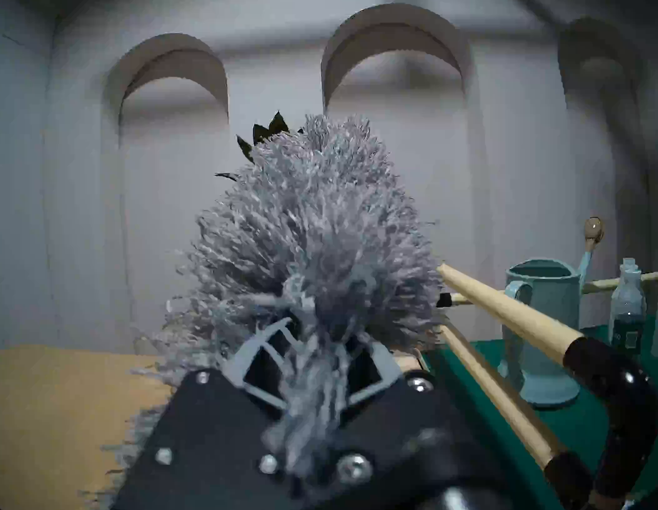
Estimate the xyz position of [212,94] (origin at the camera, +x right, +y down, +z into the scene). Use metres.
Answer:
(-0.672, -0.926, 1.622)

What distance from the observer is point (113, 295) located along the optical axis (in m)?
1.64

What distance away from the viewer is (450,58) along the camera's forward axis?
156.9cm

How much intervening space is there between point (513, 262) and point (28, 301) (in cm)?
265.2

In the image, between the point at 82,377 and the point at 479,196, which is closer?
the point at 82,377

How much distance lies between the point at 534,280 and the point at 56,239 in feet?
7.29

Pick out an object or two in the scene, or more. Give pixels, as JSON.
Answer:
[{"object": "duster", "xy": [314, 253]}]

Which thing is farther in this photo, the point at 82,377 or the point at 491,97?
the point at 491,97

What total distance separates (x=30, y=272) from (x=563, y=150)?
9.857ft

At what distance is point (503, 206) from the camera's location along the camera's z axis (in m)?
1.47

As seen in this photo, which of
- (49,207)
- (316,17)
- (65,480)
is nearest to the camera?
(65,480)

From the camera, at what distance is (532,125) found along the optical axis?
55.68 inches

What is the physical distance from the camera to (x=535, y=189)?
1448 mm

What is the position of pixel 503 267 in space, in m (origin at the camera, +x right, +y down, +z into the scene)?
(0.879, 0.067, 1.495)

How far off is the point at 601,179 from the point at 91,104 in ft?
10.03

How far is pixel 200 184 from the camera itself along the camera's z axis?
1.68m

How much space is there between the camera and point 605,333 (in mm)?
638

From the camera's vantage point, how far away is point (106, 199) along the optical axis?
5.205ft
